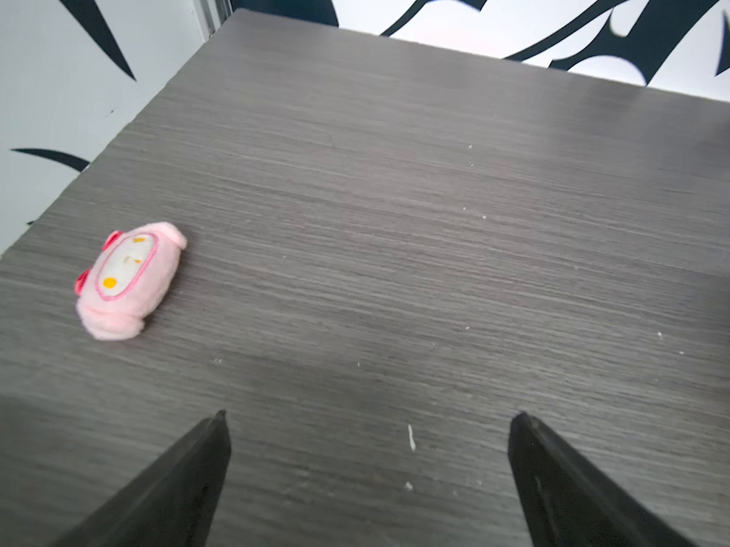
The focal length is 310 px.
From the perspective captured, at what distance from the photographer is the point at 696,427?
16.0cm

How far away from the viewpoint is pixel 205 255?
0.614 ft

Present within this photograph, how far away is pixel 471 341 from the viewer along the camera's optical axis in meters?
0.17

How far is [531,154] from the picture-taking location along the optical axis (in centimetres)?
26.8

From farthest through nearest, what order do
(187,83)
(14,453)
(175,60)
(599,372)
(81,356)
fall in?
1. (175,60)
2. (187,83)
3. (599,372)
4. (81,356)
5. (14,453)

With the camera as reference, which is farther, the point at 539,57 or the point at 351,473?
the point at 539,57

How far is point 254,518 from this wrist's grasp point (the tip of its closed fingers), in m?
0.07

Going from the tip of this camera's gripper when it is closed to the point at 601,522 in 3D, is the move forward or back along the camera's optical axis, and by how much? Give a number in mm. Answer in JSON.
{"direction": "back", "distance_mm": 34}

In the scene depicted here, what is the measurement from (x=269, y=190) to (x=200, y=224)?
2.04 inches

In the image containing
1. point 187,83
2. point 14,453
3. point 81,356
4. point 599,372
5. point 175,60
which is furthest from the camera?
point 175,60

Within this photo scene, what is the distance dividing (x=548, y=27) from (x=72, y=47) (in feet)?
1.66

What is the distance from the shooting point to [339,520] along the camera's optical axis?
0.419 ft

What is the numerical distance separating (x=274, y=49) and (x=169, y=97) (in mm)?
129

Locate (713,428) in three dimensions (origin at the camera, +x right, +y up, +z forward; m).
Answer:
(0.179, -0.075, 0.161)

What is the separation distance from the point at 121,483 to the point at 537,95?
1.419 ft

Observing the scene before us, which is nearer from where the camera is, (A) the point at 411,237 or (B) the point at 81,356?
(B) the point at 81,356

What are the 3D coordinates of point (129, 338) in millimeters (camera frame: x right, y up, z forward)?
(-122, -31, 157)

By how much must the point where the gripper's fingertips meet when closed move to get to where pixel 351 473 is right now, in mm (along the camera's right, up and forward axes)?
(-5, -34, 40)

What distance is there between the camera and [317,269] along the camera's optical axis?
0.619 ft

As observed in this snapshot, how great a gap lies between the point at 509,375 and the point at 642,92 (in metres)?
0.39

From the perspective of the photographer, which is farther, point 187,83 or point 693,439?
point 187,83

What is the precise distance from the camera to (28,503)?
0.12m

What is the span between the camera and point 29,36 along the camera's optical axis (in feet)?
0.75

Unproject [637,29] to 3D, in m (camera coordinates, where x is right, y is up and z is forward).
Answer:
(0.323, 0.271, 0.358)

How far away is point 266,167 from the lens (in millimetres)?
234

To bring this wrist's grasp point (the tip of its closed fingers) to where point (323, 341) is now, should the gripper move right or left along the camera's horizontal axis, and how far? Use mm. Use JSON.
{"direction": "left", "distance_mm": 21}

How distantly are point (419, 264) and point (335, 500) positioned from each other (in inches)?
4.92
